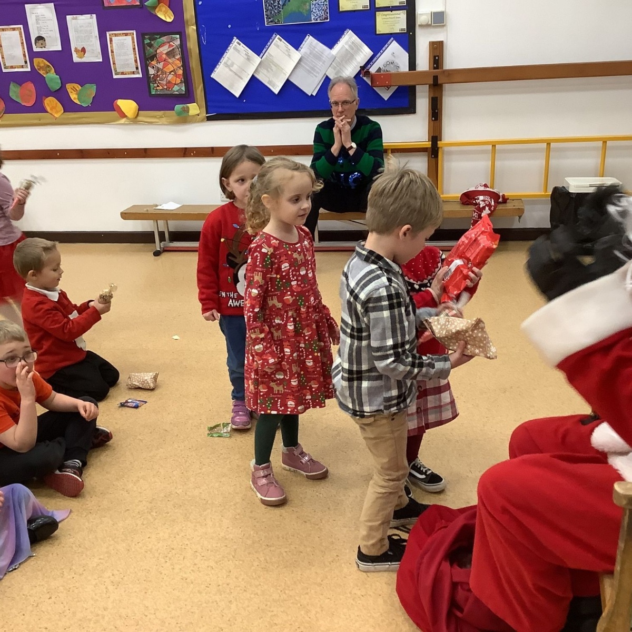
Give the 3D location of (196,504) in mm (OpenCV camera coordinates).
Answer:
(-396, 625, 2039)

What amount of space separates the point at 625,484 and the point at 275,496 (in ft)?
4.10

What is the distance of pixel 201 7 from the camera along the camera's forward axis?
4234 mm

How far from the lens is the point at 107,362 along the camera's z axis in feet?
9.46

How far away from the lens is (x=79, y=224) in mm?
5051

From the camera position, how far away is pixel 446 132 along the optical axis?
429cm

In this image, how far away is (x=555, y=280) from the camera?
1.11 m

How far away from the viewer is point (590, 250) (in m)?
1.08

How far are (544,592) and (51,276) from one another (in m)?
2.15

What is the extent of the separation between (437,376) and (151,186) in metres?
3.83

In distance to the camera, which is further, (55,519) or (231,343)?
(231,343)

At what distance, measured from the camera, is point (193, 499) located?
6.77ft

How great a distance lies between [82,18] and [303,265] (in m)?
3.63

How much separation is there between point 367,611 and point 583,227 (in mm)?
1109

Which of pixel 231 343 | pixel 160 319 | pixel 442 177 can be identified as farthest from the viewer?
pixel 442 177

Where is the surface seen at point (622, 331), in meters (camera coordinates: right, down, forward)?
(0.51, 0.03, 1.01)

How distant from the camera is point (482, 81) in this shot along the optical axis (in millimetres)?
4047

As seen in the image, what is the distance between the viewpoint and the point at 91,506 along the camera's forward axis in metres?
2.05

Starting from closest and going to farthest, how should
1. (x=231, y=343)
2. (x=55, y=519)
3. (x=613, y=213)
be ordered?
(x=613, y=213)
(x=55, y=519)
(x=231, y=343)

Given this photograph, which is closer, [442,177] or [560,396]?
[560,396]

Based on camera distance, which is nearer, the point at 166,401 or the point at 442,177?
the point at 166,401

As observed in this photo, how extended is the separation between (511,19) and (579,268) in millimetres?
3531

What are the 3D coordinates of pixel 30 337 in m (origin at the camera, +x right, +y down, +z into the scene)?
(-1.19, 0.09, 2.56)
